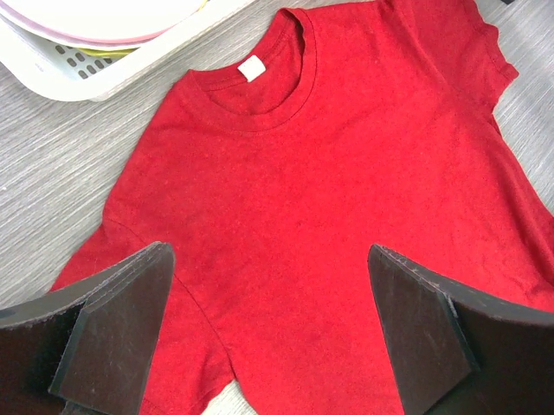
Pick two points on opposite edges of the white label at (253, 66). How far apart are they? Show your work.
True size ≈ 2.6 cm
Edges: (243, 75), (260, 61)
Size in pixels = sqrt((260 - 243)^2 + (75 - 61)^2) = 22 px
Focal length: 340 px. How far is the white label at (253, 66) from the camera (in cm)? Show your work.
Depth = focal length * true size / size in pixels = 340 * 2.6 / 22 = 40.2 cm
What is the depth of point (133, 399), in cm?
10.8
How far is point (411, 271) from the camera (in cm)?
10.7
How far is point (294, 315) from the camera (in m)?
0.366
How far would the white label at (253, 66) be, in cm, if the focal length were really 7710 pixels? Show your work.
Depth = focal length * true size / size in pixels = 7710 * 2.6 / 22 = 911.2 cm
